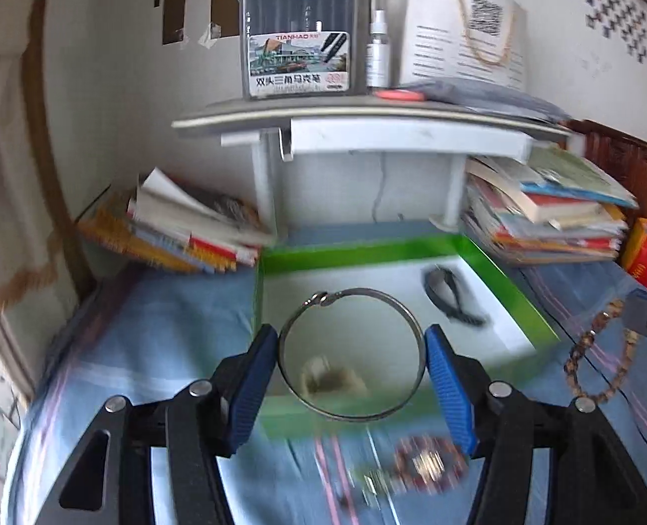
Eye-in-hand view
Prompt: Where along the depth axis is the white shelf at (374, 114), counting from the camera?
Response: Approximately 23.9 centimeters.

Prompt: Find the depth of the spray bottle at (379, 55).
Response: Approximately 33.0 centimeters.

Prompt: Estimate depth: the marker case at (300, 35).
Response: Approximately 29.1 centimeters.

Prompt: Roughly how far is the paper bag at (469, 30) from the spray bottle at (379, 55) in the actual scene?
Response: Approximately 15.3 centimeters.

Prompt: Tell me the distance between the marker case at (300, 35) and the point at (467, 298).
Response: Approximately 39.3 centimeters.

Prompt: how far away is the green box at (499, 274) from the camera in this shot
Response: Approximately 31.3 centimeters.

